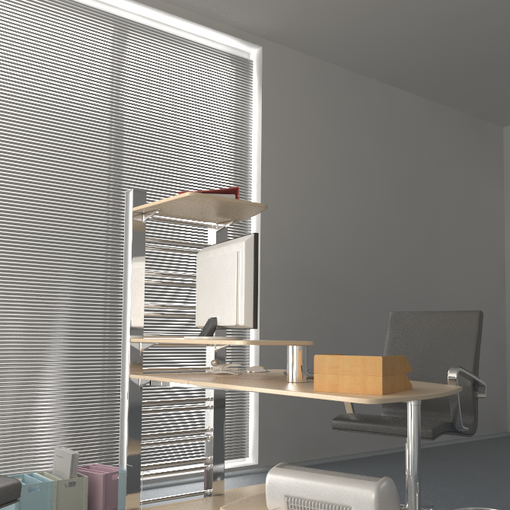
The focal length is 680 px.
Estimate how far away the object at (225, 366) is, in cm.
308.7
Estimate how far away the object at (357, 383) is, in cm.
222.3
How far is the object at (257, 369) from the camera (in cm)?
332.5
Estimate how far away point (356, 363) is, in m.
2.20
